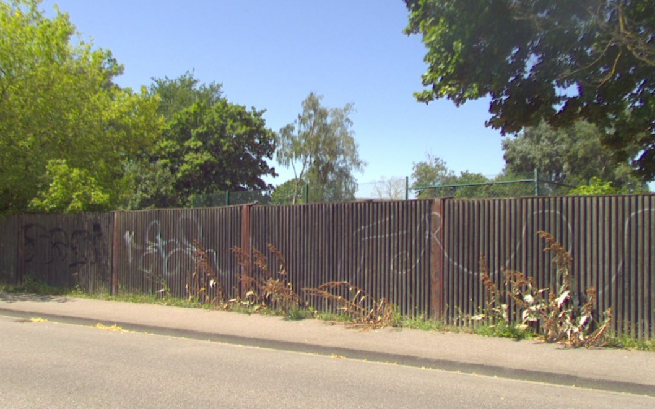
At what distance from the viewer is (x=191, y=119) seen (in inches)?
2575

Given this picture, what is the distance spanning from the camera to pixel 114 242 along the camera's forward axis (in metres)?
14.4

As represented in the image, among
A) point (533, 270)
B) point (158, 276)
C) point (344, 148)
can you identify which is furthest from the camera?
point (344, 148)

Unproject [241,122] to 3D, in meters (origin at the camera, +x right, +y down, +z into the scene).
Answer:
(-9.43, -8.65, 66.36)

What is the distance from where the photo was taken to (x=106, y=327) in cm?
1069

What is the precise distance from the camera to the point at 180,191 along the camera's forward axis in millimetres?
63783

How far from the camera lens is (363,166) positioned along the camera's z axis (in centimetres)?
8050

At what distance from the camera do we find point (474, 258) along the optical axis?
9.99 m

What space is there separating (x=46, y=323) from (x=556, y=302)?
9093mm

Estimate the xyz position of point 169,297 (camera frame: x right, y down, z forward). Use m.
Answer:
(-3.48, 1.98, 13.23)

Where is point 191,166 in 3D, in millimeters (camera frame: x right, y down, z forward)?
(-14690, -3986, 65493)

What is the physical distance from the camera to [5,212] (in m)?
17.5

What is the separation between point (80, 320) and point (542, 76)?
1254cm

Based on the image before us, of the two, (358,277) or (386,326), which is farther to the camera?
(358,277)

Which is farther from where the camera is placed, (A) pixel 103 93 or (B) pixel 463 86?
(A) pixel 103 93

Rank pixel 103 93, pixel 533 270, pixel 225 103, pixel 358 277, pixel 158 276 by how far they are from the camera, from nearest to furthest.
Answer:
pixel 533 270 → pixel 358 277 → pixel 158 276 → pixel 103 93 → pixel 225 103

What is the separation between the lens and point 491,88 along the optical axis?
1592cm

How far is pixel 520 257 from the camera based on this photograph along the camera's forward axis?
31.7 feet

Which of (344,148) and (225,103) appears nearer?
(225,103)

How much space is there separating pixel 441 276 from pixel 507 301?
1079 mm

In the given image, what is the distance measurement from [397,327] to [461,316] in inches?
39.4

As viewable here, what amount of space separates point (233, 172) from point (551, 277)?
5663cm

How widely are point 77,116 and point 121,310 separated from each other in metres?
6.42
